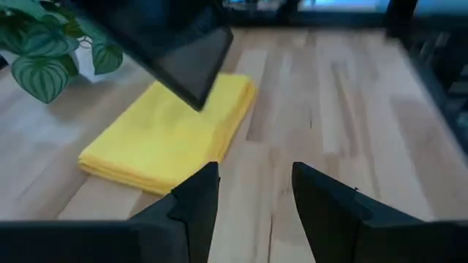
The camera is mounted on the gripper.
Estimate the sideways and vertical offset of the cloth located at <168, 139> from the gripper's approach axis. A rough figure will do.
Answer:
Aligning the claw with the cloth located at <168, 139> in the gripper frame takes 9 centimeters to the left and 4 centimeters down.
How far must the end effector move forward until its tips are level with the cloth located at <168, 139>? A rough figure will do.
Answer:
16 centimeters.
